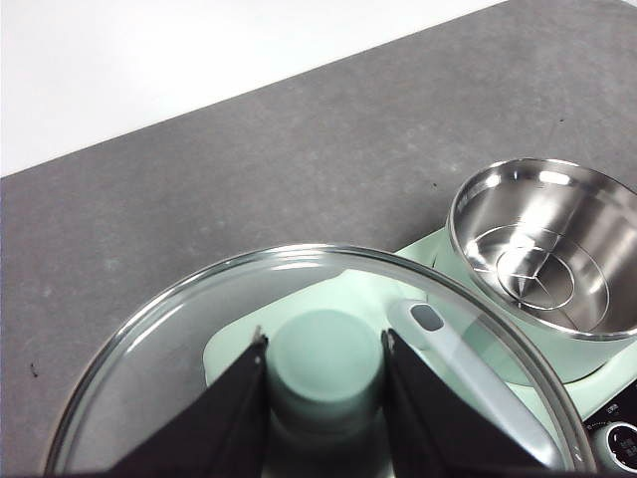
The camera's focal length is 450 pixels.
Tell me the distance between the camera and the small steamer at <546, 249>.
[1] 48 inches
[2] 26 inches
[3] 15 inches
3
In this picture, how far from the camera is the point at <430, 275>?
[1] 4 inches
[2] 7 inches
2
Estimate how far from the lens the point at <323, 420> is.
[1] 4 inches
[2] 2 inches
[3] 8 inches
1
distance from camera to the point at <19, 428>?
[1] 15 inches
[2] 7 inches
1
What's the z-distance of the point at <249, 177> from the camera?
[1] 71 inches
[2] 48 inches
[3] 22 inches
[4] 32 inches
3
